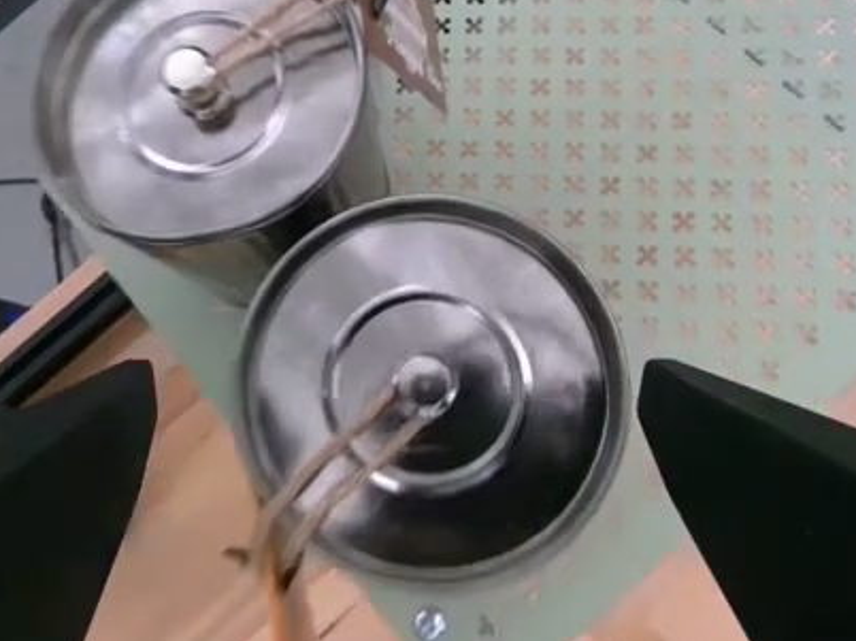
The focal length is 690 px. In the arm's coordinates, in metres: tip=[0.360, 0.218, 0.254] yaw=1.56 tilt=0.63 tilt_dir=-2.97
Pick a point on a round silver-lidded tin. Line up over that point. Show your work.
Round silver-lidded tin: at (429, 303)
Spot straight below the gripper: (411, 408)
Offset right in the image ≈ 0.004 m
Offset up in the image ≈ 0.021 m
Image right, in the arm's axes = (cos(yaw), sin(yaw)) = (cos(1.56), sin(1.56)) = (0.011, 1.000)
Image up, in the arm's axes = (-sin(yaw), cos(yaw)) = (-1.000, 0.011)
Move = offset right × image right + offset up × image up = 0.004 × (0.011, 1.000) + 0.021 × (-1.000, 0.011) = (-0.021, 0.004) m
Goal = tip + move = (0.360, 0.218) + (-0.021, 0.004) = (0.339, 0.222) m
Length of the move = √((-0.021)² + 0.004²) = 0.021 m
Lined up before moving (within 0.02 m)? 0.021 ≥ 0.02, so no
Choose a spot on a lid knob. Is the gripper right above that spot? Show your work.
Lid knob: at (192, 79)
Spot straight below the gripper: (411, 408)
Offset right in the image ≈ -0.045 m
Offset up in the image ≈ 0.069 m
Image right, in the arm's axes = (cos(yaw), sin(yaw)) = (cos(1.56), sin(1.56)) = (0.011, 1.000)
Image up, in the arm's axes = (-sin(yaw), cos(yaw)) = (-1.000, 0.011)
Move = offset right × image right + offset up × image up = -0.045 × (0.011, 1.000) + 0.069 × (-1.000, 0.011) = (-0.069, -0.044) m
Goal = tip + move = (0.360, 0.218) + (-0.069, -0.044) = (0.291, 0.174) m
Length of the move = √((-0.069)² + (-0.044)²) = 0.082 m
Lined up (within 0.02 m)? 0.082 ≥ 0.02, so no
